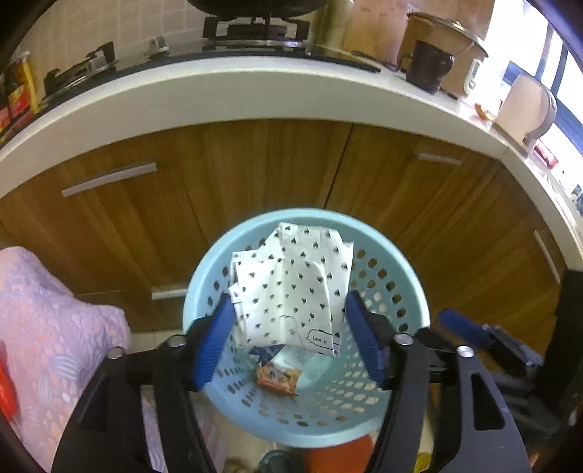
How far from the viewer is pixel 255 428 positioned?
0.14m

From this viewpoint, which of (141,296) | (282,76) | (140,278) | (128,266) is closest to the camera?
(282,76)

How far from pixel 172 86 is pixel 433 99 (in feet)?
1.11

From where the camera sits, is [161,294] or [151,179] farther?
[161,294]

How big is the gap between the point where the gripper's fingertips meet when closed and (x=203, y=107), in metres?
0.17

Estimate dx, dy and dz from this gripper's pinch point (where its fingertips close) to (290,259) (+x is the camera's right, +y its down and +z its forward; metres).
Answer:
(-0.001, -0.023, 0.005)

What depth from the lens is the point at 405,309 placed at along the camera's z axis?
24.6cm

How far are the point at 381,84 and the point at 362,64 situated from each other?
0.270 ft

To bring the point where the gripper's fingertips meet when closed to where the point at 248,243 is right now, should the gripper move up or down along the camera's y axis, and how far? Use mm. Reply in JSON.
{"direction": "up", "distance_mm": 32}

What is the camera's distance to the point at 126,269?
0.34 m

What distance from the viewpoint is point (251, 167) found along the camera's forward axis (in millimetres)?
252

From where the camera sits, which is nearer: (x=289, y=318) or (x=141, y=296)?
(x=289, y=318)

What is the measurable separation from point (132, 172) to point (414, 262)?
87.9 centimetres

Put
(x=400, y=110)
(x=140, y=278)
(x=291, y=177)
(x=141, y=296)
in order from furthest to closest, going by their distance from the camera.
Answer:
(x=141, y=296) → (x=140, y=278) → (x=291, y=177) → (x=400, y=110)

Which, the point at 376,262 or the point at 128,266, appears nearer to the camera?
the point at 376,262

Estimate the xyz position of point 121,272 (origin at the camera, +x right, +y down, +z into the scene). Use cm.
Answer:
(-32.6, 6.1, 33.6)

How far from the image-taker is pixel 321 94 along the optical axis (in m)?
0.18

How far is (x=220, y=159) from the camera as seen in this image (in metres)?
0.23

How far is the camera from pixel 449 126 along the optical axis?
236 mm

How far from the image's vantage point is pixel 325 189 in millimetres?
322

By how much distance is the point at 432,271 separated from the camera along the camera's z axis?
0.70m

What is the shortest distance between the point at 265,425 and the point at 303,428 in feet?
0.13

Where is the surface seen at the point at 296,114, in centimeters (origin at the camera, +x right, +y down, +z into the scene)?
(0.5, -12.2, 19.1)

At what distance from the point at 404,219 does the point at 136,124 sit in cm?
52.2

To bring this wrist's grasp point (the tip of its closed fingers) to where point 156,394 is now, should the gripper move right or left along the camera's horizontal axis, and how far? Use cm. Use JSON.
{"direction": "left", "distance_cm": 3.9}

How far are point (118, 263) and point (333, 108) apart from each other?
0.41m

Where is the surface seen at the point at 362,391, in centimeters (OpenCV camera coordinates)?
(8.8, 18.9, 22.4)
